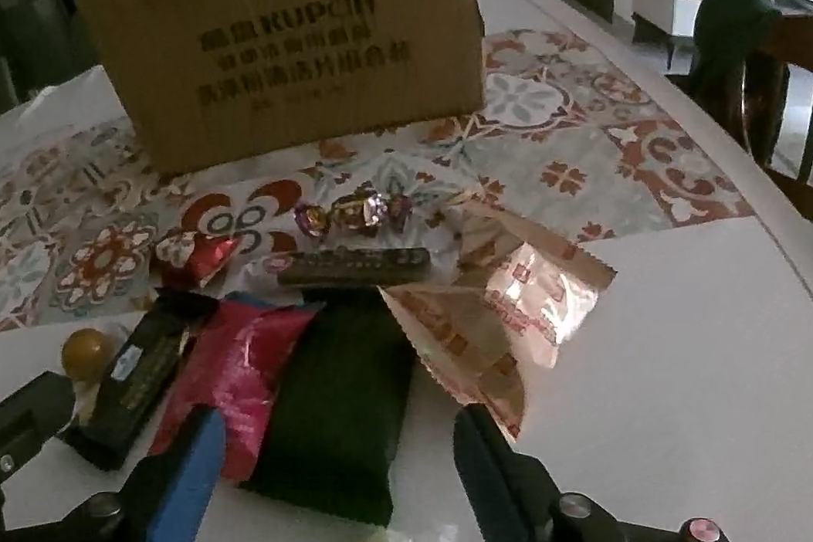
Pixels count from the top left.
Which is physically smaller: the brown cardboard box near [325, 18], or the dark green packet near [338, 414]?
Answer: the dark green packet
From the camera's view, to reach the brown cardboard box near [325, 18], which way must the copper foil bag near [523, 289] travel horizontally?
Answer: left
To bring the dark green packet to the copper foil bag near [523, 289], is the motion to the right or to the left in the image?
Answer: right
to bring the brown cardboard box near [325, 18] to the copper foil bag near [523, 289], closer to camera or farther from camera?
Answer: closer
If the robot picked up the dark green packet and carried it to the brown cardboard box near [325, 18], would that object end up farther from the camera or closer to it than where it started?
Answer: farther
Which direction in the image, down or up, should the brown cardboard box near [325, 18] be moved toward the dark green packet?
Answer: down
Given the brown cardboard box near [325, 18], is the copper foil bag near [523, 289] down or up from it in the picture?
Answer: down
